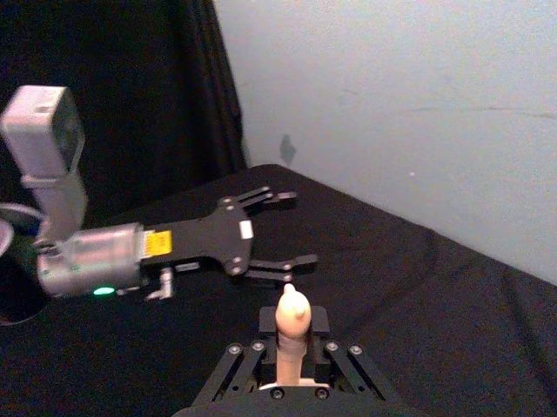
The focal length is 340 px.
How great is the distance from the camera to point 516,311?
338 millimetres

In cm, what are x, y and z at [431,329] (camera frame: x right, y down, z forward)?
(15.3, 12.0, 33.7)

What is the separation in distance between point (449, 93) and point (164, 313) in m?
0.427

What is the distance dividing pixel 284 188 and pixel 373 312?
367mm

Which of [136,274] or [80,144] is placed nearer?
[80,144]

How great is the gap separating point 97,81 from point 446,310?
0.788 m

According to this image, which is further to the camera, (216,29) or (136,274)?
(216,29)

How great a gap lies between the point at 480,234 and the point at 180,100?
71.7cm

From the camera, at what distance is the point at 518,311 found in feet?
1.108

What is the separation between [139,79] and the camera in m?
0.785

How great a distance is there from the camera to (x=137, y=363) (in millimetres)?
353

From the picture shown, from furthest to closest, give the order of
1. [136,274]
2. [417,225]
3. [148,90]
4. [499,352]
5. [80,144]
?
[148,90] > [417,225] > [499,352] > [136,274] > [80,144]

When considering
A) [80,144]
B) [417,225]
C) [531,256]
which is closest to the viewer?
[80,144]

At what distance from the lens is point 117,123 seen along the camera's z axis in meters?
0.788

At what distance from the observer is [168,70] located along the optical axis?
813mm

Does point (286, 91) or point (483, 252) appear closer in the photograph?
point (483, 252)

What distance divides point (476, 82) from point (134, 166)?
2.411 feet

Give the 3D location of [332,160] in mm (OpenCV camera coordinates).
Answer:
(104, -90, 633)

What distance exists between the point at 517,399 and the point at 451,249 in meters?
0.198

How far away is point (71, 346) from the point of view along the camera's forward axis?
0.387 metres

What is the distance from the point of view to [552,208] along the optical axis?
1.134 feet

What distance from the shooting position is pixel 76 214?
0.245 metres

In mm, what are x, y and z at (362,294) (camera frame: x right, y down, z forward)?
(100, 99, 397)
